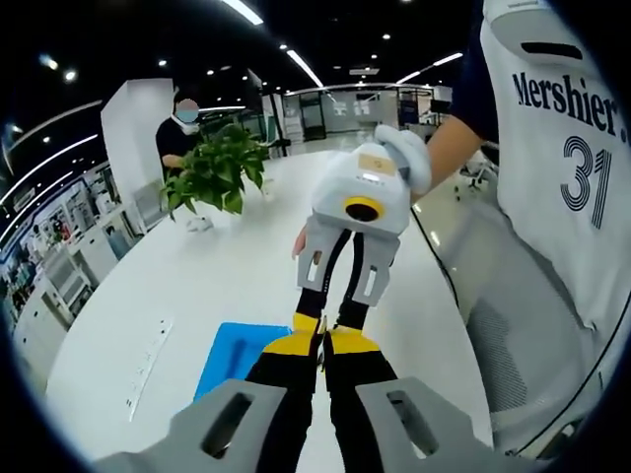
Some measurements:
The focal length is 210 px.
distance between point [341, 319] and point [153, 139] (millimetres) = 3076
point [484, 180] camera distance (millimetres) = 1834
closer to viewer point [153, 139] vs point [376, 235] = point [376, 235]
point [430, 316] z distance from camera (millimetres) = 299
